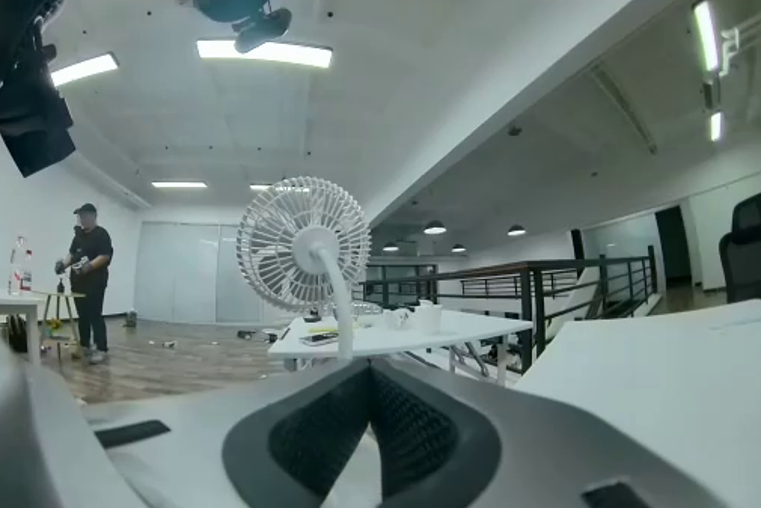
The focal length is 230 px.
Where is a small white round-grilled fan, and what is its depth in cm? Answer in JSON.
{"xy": [302, 237], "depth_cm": 21.0}
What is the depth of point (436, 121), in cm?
224.1
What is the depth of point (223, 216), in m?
4.602
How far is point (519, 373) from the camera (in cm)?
126.5
